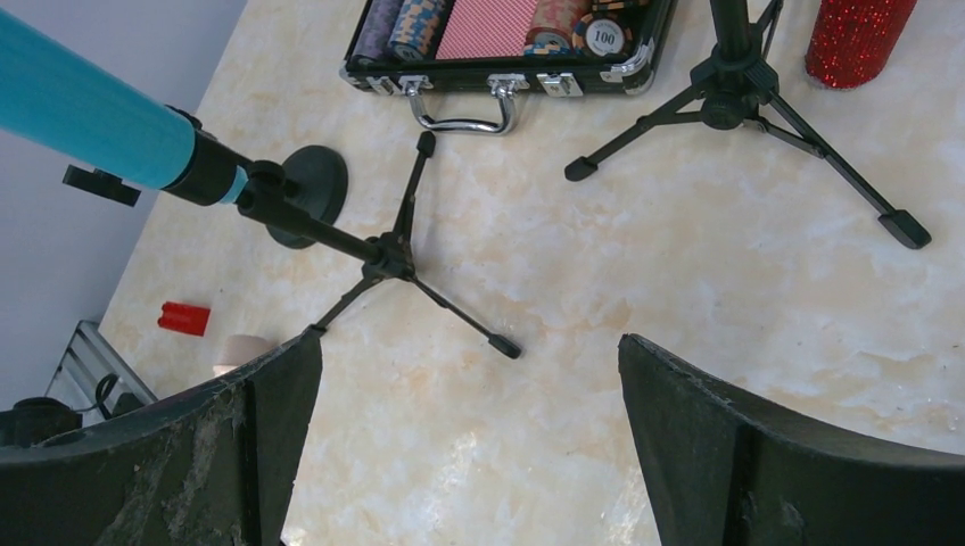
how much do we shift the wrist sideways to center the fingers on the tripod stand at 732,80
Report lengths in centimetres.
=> Right: 13.0 cm.
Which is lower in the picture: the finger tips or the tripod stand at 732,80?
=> The finger tips.
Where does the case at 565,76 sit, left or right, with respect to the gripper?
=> Right.
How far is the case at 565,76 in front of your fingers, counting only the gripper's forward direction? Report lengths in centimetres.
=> 24.0 cm.
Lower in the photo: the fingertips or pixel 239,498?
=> Pixel 239,498.
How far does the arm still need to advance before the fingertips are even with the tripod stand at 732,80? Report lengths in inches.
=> 6.0 in.
